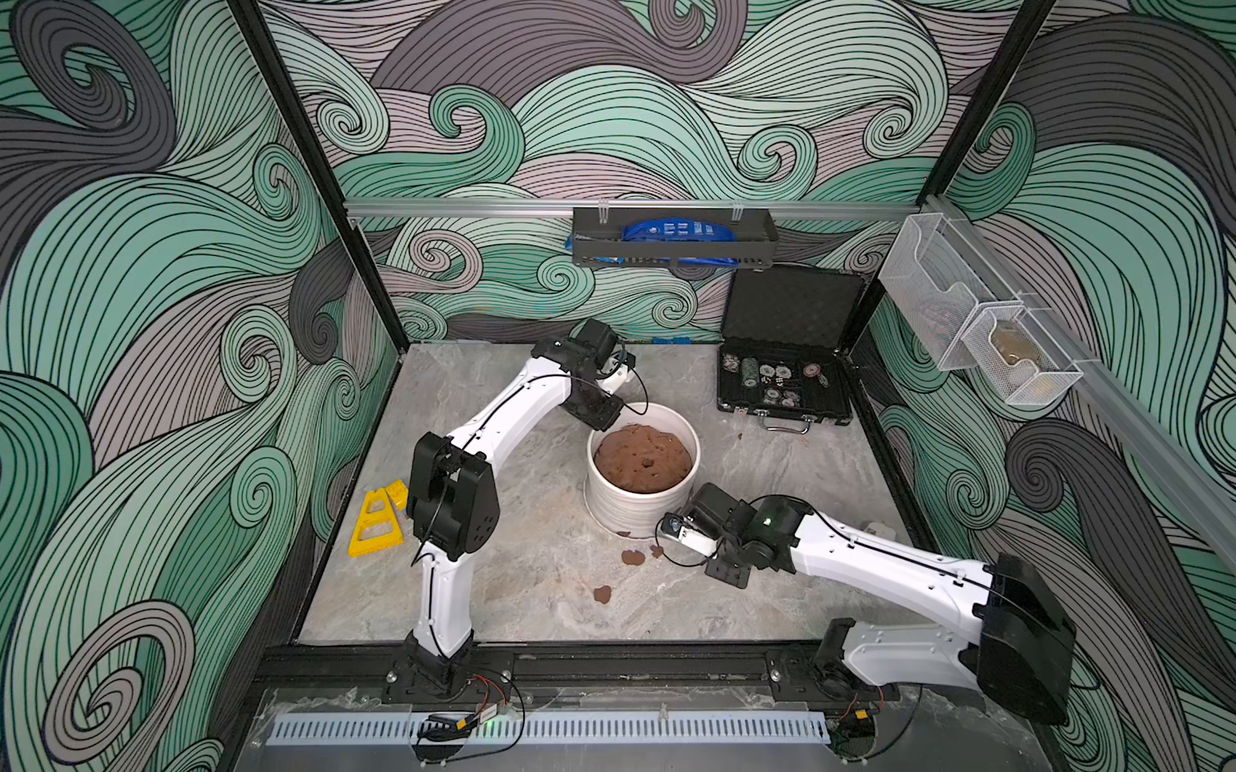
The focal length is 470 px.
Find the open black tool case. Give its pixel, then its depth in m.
(781, 362), 1.185 m
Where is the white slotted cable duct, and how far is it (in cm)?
(407, 728), 70.6 cm
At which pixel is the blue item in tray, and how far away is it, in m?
(656, 229), 0.944 m
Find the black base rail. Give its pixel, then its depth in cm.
(701, 670), 76.5 cm
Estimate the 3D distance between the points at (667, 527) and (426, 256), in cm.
80.2
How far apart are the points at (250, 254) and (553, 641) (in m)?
0.799
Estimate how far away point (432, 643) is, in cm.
61.9
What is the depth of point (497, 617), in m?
0.808
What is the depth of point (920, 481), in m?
0.999
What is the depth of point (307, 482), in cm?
88.3
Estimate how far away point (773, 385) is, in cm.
112.7
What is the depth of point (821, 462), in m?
1.009
